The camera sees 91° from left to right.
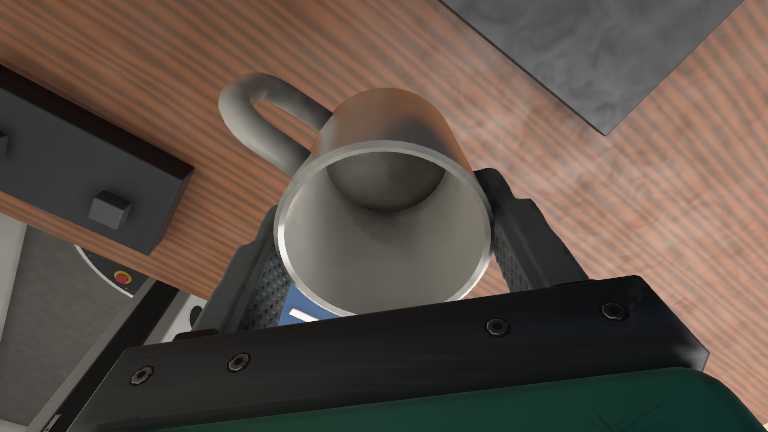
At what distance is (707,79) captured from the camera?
0.38 m

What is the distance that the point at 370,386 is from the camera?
0.06 meters

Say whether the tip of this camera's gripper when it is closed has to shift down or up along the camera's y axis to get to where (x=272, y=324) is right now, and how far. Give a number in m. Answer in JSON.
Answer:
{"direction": "down", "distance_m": 0.040}

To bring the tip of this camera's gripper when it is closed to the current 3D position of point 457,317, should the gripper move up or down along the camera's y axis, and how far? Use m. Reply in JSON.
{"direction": "down", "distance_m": 0.024}

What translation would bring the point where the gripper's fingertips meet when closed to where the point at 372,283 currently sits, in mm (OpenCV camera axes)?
(-5, 34, -1)

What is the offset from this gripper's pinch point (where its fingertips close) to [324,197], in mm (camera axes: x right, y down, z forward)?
(-30, -5, 23)

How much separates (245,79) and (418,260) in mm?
103

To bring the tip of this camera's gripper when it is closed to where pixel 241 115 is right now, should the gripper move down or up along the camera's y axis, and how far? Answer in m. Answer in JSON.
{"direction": "up", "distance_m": 0.028}

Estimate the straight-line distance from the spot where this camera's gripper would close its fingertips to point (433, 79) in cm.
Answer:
25.5

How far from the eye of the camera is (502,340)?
67 mm

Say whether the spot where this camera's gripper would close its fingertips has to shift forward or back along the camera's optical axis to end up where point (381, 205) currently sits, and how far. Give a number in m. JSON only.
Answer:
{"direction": "forward", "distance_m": 0.048}

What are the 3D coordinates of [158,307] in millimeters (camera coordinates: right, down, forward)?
(-545, 221, 910)

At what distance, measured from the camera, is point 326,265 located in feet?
0.52

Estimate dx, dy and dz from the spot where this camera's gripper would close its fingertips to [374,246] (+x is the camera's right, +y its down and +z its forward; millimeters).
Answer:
(-5, 19, 22)

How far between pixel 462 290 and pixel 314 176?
85 mm

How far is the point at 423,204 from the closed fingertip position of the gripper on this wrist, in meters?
0.05

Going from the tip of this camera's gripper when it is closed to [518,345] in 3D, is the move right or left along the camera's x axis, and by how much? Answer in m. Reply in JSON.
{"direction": "right", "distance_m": 0.023}

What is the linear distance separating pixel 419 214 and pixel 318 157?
0.322ft

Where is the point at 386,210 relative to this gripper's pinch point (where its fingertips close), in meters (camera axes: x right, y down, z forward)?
(0.001, 0.001, 0.050)

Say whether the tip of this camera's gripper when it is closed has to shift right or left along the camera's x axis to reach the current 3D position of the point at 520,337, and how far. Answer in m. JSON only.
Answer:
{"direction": "right", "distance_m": 0.024}
